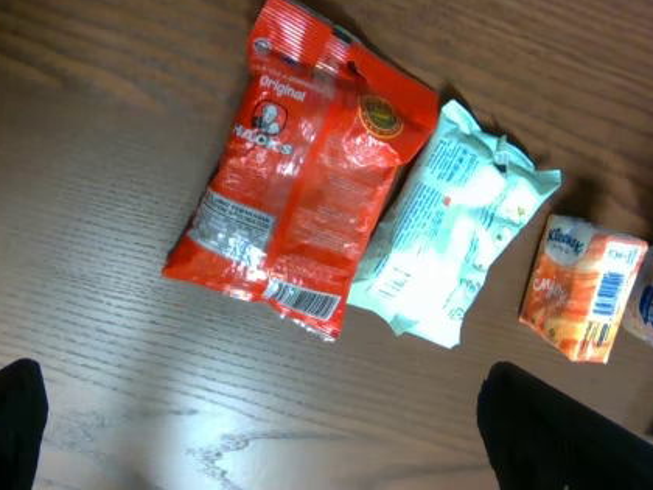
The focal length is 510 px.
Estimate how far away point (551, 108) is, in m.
0.302
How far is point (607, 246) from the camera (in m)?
0.269
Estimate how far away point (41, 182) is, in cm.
29.0
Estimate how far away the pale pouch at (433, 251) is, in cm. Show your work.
Real span ≈ 12.7 cm
Endpoints: (389, 320), (505, 139)
Span in pixels = √((505 - 389)² + (320 - 139)²) = 215 px
Distance from the camera = focal length · real span / span in pixels = 510 · 12.7 / 215 = 30.1 cm
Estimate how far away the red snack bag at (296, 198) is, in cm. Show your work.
Real span ≈ 15.1 cm
Endpoints: (257, 299), (358, 40)
Span in pixels = √((358 - 257)² + (299 - 40)²) = 278 px
Distance from the camera = focal length · real span / span in pixels = 510 · 15.1 / 278 = 27.7 cm
